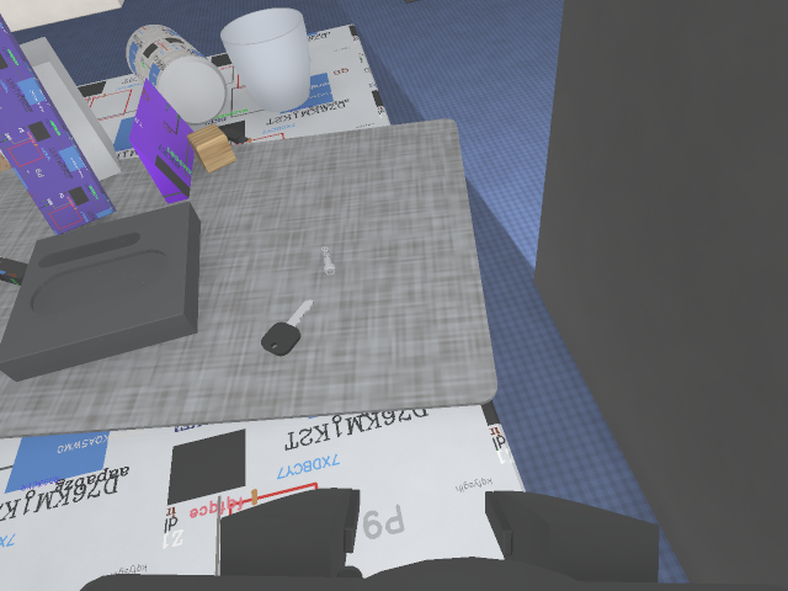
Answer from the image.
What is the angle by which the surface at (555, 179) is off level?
90°
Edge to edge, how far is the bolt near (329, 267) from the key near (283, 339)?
23 mm
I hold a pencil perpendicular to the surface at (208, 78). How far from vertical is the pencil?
90°
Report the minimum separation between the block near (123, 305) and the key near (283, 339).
48 mm
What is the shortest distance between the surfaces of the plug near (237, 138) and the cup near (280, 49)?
41 mm
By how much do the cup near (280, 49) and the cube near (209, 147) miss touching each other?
61 mm
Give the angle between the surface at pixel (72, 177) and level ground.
60°
